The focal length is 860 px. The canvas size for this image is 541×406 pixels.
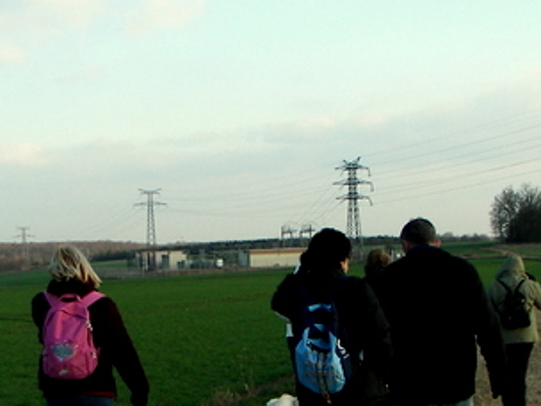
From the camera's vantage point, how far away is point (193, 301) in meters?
50.4

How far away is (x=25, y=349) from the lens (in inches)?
1070

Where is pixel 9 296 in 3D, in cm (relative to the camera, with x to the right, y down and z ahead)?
(-2183, 786, 7096)

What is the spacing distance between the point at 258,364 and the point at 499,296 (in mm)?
9823

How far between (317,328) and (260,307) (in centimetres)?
3726

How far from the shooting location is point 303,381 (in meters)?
5.56

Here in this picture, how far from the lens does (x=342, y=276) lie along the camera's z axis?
5.73m

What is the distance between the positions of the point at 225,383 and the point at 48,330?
452 inches

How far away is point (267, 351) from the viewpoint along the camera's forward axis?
890 inches

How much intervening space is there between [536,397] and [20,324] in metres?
32.4

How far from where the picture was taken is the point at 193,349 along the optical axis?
2410 cm

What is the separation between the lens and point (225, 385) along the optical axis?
16479mm

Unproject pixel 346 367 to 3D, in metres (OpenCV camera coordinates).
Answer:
(0.48, 1.06, 5.49)

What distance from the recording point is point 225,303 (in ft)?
154

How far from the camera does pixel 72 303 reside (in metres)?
5.76

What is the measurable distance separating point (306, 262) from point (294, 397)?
5593mm

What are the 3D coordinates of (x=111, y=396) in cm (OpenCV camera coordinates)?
(-110, 134, 585)
